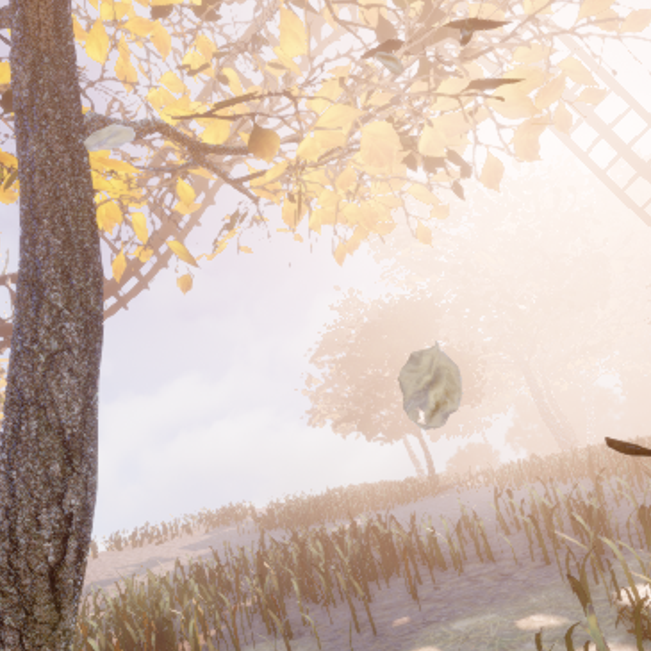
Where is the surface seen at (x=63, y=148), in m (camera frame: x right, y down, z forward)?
(-1.35, -0.88, 3.10)

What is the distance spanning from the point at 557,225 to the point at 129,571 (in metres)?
35.5

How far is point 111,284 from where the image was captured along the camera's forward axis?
1668cm

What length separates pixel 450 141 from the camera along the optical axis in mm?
6447

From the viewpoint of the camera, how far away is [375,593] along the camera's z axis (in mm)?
10540

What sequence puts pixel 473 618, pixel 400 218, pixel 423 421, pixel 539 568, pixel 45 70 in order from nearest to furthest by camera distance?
pixel 423 421 → pixel 45 70 → pixel 473 618 → pixel 539 568 → pixel 400 218

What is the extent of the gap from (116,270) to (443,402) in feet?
20.3

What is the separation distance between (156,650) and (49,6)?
955 centimetres

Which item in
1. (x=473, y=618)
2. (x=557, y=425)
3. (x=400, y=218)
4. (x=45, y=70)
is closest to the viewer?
(x=45, y=70)

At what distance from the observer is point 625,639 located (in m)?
5.94

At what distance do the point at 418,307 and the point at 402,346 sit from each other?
111 inches

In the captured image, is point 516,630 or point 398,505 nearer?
point 516,630

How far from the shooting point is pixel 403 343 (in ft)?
113

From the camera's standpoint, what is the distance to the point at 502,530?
517 inches

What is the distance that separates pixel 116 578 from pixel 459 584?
17256 mm

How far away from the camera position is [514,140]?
6333 millimetres

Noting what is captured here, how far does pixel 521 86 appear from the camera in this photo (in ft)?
20.9

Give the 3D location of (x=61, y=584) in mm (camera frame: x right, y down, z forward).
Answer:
(-1163, 1147, 2377)

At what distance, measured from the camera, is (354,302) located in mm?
54260

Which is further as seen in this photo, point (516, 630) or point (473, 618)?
point (473, 618)

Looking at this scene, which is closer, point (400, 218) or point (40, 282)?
point (40, 282)

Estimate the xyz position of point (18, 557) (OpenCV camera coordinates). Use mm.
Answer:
(-1300, 991, 2303)

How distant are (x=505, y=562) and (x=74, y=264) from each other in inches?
390
